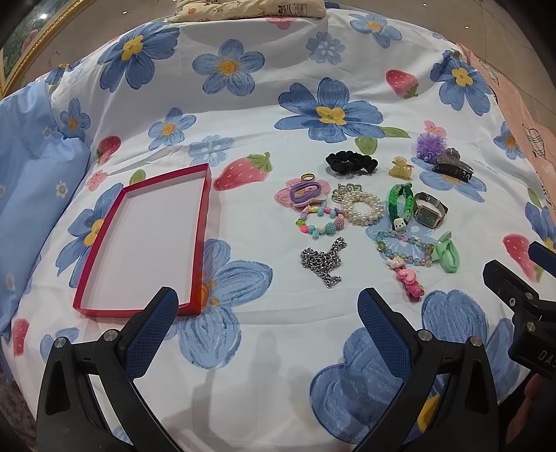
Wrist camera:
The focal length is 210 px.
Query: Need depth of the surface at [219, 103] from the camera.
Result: Approximately 48.1 cm.
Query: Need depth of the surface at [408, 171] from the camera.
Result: Approximately 29.3 cm.
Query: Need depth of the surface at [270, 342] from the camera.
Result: Approximately 17.1 cm.
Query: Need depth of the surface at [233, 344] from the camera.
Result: Approximately 17.4 cm.
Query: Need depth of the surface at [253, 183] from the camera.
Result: Approximately 35.7 cm.
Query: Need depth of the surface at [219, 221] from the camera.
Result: Approximately 31.1 cm.
